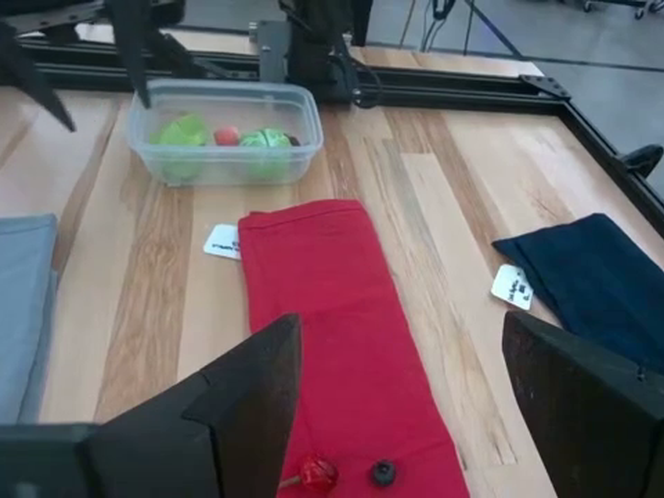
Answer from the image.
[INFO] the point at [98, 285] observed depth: 34.8 cm
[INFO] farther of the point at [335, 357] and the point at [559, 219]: the point at [559, 219]
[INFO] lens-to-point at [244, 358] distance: 8.0 cm
